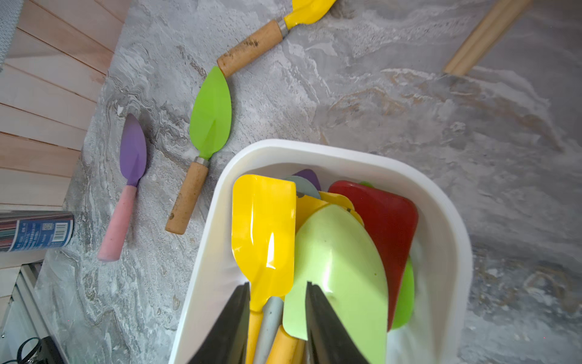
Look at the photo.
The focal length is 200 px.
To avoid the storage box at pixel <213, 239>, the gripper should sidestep right.
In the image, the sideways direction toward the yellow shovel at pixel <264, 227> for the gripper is left.
